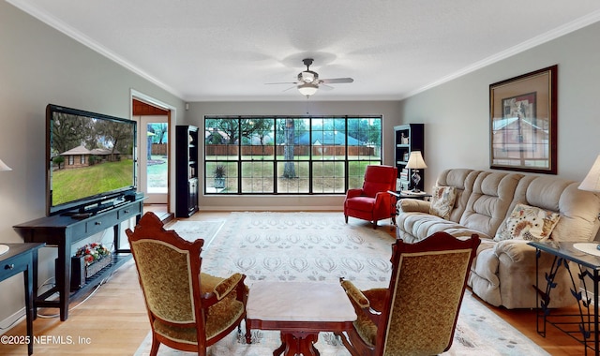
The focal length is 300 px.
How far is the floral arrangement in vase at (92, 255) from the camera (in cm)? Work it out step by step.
Endpoints: (76, 256), (101, 243)
Real span: about 29.7 cm
Span in the image = sqrt((101 - 76)^2 + (256 - 243)^2) = 28 px
Depth = focal length * real span / span in the image = 300 * 29.7 / 28 = 318.2 cm
